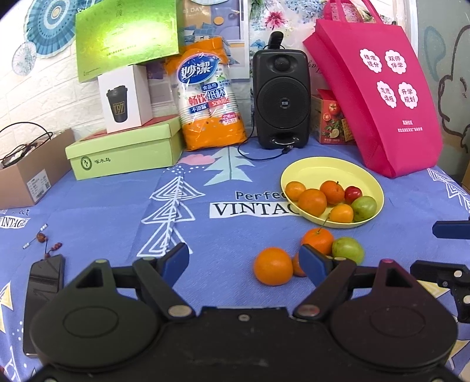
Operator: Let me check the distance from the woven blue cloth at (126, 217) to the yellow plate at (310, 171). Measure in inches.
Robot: 13.5 inches
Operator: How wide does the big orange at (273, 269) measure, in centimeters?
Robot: 4.1 centimeters
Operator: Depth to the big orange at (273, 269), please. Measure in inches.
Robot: 8.4 inches
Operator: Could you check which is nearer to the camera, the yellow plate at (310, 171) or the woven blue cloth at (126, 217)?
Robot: The woven blue cloth
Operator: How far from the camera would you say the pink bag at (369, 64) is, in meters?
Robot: 0.393 meters
